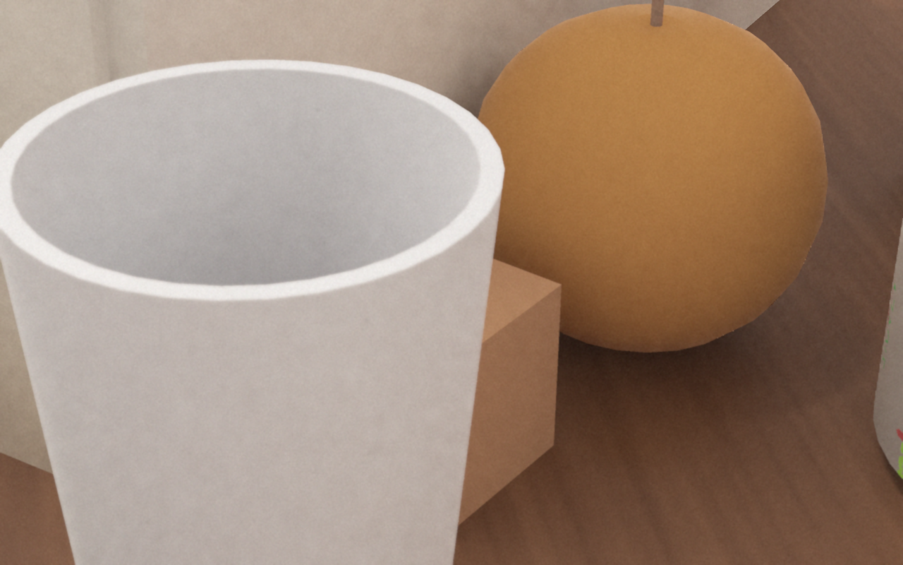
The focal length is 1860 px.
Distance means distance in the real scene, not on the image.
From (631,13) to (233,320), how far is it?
19.3cm

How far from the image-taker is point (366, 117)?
267mm

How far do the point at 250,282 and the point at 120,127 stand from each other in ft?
0.11

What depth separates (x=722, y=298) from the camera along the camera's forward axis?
1.229 ft

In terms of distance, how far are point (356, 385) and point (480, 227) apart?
2.5cm

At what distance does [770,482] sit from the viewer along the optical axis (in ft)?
1.20

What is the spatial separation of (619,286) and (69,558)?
0.12 m

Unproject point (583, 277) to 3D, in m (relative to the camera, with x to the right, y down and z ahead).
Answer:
(0.026, -0.001, 0.372)

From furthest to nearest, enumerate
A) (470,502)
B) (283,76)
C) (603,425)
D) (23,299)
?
(603,425) > (470,502) > (283,76) > (23,299)

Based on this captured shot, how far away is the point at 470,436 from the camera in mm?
346

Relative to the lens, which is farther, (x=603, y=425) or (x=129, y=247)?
(x=603, y=425)

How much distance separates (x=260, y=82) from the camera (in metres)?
0.27

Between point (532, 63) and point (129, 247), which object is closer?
point (129, 247)

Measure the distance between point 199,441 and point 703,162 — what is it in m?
0.16

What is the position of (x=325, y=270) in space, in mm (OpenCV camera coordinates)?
(-19, -2, 281)

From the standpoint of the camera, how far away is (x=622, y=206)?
0.36 metres

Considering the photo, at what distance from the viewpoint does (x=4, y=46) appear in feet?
1.04

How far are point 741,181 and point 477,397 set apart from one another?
7.0 centimetres

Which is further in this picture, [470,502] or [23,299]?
[470,502]

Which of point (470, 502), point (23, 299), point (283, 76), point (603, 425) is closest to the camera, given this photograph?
point (23, 299)

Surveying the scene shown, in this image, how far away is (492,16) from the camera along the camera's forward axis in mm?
411

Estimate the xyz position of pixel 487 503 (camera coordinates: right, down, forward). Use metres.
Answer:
(0.007, 0.043, 0.359)

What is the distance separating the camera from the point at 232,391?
221 mm
